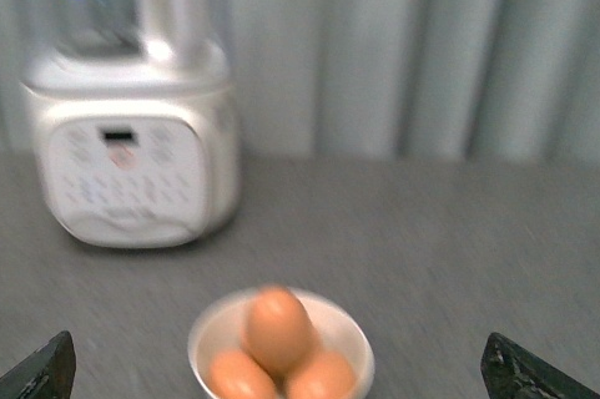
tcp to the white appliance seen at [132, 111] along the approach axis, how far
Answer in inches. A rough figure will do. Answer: 13 inches.
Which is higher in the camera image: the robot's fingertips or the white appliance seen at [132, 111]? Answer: The white appliance seen at [132, 111].
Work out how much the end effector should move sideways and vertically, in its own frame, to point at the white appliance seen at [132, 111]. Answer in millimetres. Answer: Left by 90 millimetres / down by 51 millimetres.
